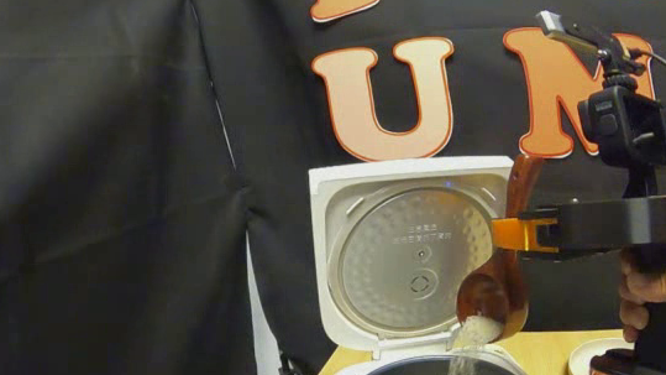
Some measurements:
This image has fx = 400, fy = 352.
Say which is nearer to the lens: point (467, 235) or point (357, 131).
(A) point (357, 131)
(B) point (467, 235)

(B)

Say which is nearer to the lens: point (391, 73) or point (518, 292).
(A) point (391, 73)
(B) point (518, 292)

(B)

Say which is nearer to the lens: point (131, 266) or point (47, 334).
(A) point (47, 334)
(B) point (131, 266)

(A)

